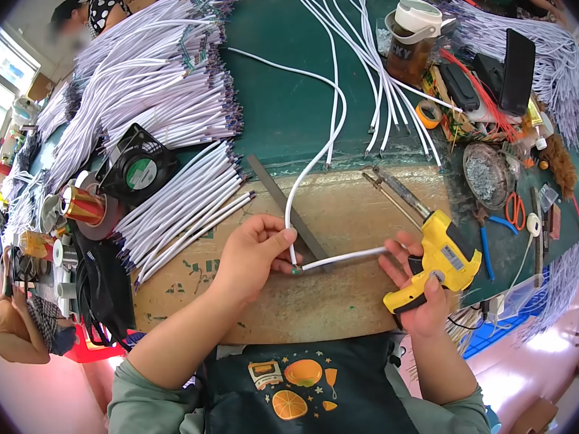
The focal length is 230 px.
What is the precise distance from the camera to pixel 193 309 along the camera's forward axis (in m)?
0.241

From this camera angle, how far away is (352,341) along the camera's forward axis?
30.8cm

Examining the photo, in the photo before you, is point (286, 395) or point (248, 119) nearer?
point (286, 395)

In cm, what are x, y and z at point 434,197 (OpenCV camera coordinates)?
(24.5, -3.3, 32.6)

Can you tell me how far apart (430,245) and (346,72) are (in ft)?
1.234

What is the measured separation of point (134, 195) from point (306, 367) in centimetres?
39.4

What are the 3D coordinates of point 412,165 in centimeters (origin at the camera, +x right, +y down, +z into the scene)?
(21.1, -8.9, 34.1)

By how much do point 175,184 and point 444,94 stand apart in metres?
0.516

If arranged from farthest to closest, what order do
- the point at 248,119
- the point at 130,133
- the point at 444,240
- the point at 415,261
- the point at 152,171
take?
the point at 248,119 → the point at 152,171 → the point at 130,133 → the point at 415,261 → the point at 444,240

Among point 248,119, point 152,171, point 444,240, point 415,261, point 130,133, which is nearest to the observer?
point 444,240

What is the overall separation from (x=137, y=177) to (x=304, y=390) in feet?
1.316

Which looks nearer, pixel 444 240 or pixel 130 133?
pixel 444 240

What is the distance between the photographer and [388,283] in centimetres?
31.2

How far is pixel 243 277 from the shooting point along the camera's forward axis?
24.9 centimetres

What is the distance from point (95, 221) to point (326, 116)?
483mm

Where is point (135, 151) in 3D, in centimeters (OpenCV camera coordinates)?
(-26.5, -11.2, 31.4)

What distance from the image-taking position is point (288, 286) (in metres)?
0.326

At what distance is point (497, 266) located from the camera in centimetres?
29.5

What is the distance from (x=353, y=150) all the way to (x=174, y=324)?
1.222ft

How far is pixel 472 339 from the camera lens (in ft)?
2.349

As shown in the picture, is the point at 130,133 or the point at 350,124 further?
the point at 350,124

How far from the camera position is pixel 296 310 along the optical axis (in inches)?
12.62

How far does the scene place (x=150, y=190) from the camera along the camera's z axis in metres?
0.357
